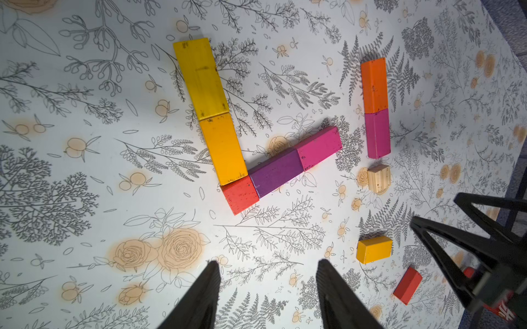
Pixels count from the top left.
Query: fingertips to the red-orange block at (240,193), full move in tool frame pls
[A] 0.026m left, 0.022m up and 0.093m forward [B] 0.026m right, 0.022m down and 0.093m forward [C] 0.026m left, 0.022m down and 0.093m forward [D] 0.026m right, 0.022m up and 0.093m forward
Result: C
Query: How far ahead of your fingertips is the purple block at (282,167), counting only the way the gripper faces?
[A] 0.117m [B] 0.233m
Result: A
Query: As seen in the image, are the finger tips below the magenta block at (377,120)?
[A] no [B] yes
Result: B
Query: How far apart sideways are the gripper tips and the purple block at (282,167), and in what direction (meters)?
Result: 0.018m right
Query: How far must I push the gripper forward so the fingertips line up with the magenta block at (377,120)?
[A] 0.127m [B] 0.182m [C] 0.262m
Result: B
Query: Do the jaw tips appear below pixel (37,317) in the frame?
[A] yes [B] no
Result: B
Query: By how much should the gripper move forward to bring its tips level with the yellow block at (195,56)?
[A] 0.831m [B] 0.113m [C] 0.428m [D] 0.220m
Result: B
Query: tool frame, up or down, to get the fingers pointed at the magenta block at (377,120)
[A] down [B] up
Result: B
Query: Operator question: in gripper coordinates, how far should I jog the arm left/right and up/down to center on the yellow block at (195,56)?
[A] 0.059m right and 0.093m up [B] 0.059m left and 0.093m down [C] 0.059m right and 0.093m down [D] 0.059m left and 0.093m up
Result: D
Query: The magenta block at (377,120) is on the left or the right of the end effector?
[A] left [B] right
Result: B
